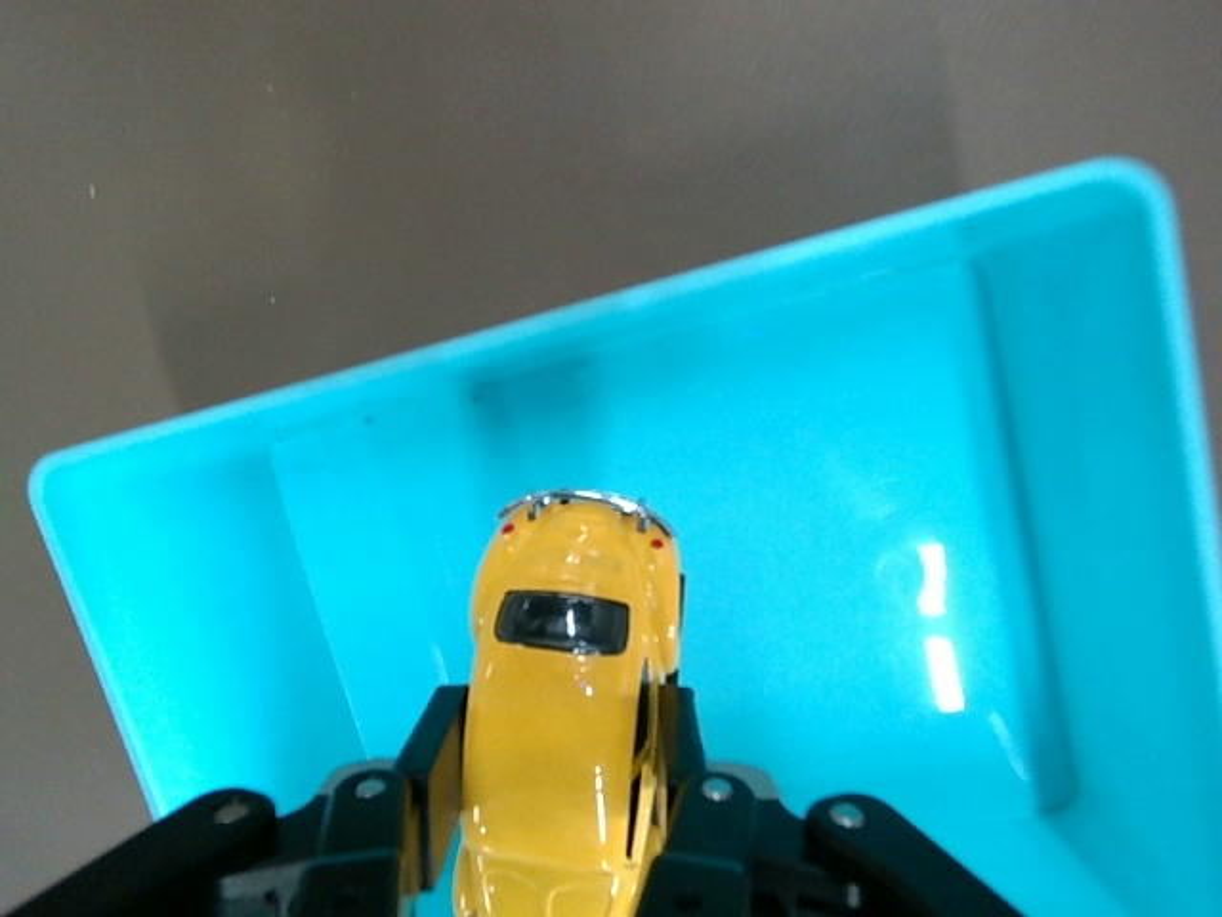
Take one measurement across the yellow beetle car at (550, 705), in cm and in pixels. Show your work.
Physical span ≈ 3.7 cm
Endpoints: (468, 700), (657, 712)
Span in the image = √((657 - 468)² + (712 - 700)²) = 189 px
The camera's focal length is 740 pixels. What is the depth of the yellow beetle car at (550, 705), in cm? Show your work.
Distance from the camera = focal length · physical span / span in the image = 740 · 3.7 / 189 = 14.5 cm
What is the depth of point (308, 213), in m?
0.30
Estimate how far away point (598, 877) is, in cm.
14.2
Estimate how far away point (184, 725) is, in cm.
25.8
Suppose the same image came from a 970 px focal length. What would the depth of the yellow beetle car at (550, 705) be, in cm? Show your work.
Distance from the camera = focal length · physical span / span in the image = 970 · 3.7 / 189 = 19.0 cm
